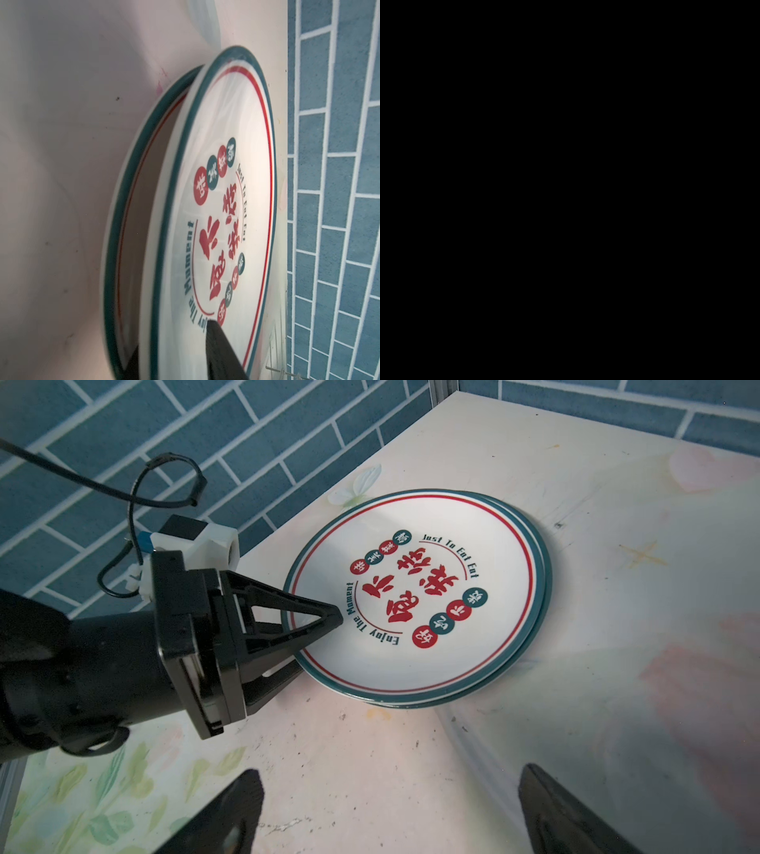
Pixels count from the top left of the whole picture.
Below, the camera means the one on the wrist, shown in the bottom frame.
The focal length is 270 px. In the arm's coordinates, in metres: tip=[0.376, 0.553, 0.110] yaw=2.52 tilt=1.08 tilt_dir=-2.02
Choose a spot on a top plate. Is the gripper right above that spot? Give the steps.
Top plate: pixel (415, 593)
Spot straight below the gripper: (429, 797)
Offset right in the picture ≈ 0.005 m, ignoring height (the point only appears left of the landing spot because of the viewpoint)
Offset up in the picture ≈ 0.139 m
Picture right, in the arm's axes = (cos(yaw), sin(yaw)) = (cos(2.52), sin(2.52)) = (-0.813, 0.582)
Picture up, in the arm's axes = (-sin(yaw), cos(yaw)) = (-0.582, -0.813)
Move = offset right × picture right + offset up × picture up = 0.005 × (-0.813, 0.582) + 0.139 × (-0.582, -0.813) = (-0.085, -0.110) m
Target = tip + move = (0.376, 0.553) + (-0.085, -0.110) = (0.291, 0.443) m
Distance to move = √((-0.085)² + (-0.110)²) = 0.139 m
Lined up (within 0.02 m)? 0.139 ≥ 0.02, so no
